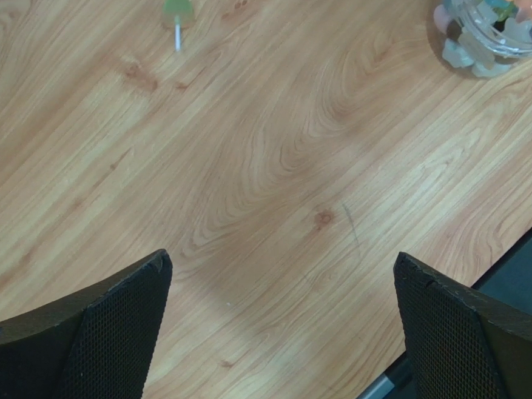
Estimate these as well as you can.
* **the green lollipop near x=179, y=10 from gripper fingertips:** 224 mm
